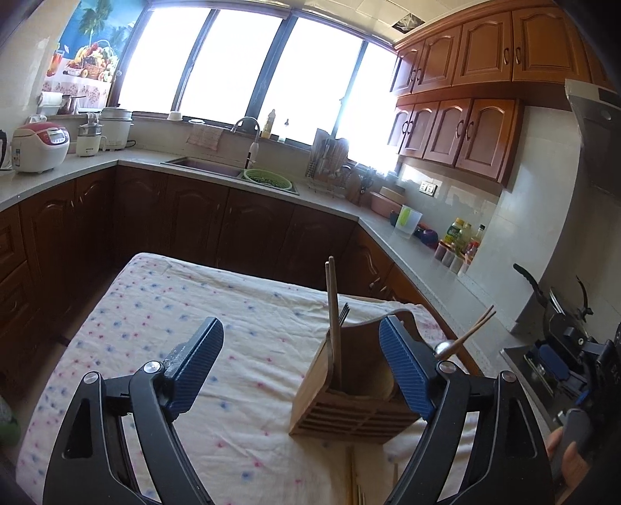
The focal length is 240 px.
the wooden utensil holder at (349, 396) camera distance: 19.7 cm
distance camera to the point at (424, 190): 155.1 cm
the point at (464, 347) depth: 47.8 cm
